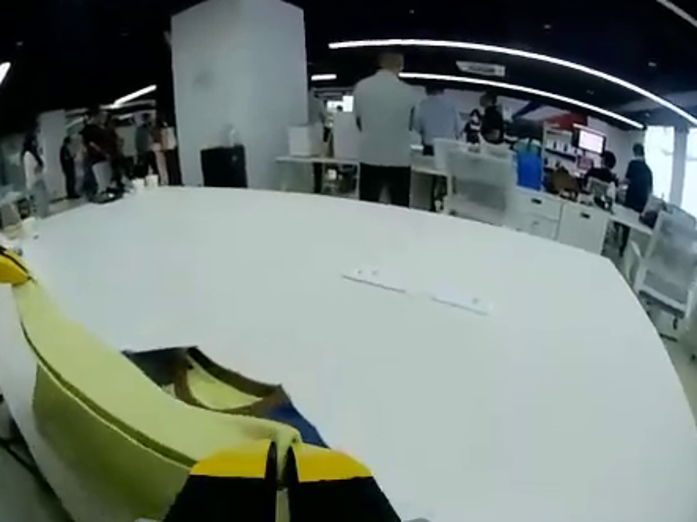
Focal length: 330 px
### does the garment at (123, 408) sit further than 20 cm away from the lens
No.

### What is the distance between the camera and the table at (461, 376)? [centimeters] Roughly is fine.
39 cm.

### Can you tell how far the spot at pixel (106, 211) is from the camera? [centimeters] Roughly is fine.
119 cm.

